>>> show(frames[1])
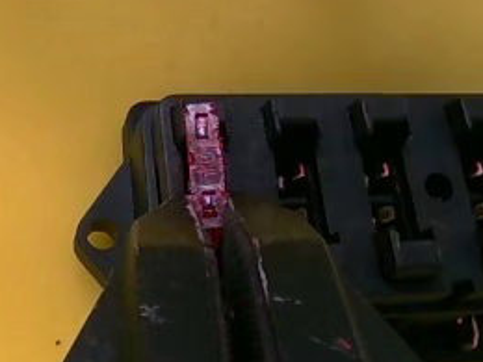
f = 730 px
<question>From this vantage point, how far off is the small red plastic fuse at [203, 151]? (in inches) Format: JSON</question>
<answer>{"result_in": 4.3}</answer>
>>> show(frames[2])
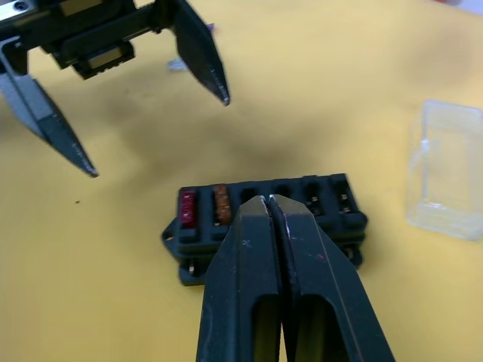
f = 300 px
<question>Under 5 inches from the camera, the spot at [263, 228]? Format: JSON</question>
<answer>{"result": true}</answer>
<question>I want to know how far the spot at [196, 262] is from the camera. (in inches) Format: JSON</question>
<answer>{"result_in": 5.7}</answer>
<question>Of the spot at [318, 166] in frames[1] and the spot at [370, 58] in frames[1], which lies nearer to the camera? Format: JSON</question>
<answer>{"result": "spot at [318, 166] in frames[1]"}</answer>
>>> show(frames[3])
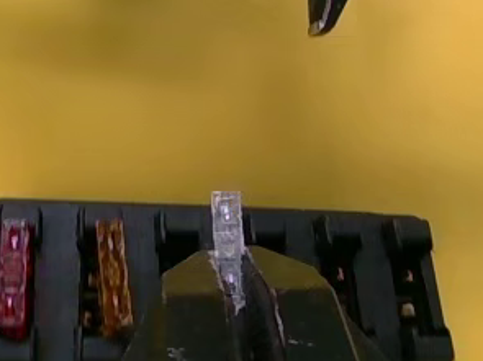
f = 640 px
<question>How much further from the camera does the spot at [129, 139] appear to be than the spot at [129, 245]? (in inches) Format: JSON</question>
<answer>{"result_in": 1.1}</answer>
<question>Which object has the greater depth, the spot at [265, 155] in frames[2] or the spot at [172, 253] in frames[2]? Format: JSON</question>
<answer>{"result": "spot at [265, 155] in frames[2]"}</answer>
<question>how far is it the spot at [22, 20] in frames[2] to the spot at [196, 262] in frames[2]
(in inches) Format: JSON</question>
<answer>{"result_in": 5.5}</answer>
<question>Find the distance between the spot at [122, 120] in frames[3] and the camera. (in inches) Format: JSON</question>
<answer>{"result_in": 5.8}</answer>
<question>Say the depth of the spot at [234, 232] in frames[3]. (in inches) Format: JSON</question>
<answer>{"result_in": 4.0}</answer>
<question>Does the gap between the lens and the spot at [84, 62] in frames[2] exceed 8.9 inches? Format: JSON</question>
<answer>{"result": false}</answer>
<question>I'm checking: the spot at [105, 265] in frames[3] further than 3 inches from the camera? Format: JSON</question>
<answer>{"result": true}</answer>
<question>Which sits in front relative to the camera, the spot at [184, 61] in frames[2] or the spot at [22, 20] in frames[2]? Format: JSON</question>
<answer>{"result": "spot at [22, 20] in frames[2]"}</answer>
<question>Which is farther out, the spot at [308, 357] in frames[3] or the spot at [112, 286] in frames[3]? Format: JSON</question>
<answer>{"result": "spot at [112, 286] in frames[3]"}</answer>
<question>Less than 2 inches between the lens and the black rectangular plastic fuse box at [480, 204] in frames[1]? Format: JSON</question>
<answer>{"result": false}</answer>
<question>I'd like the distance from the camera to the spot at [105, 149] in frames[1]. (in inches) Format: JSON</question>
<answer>{"result_in": 5.4}</answer>
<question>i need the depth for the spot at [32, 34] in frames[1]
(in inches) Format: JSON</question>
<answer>{"result_in": 5.6}</answer>
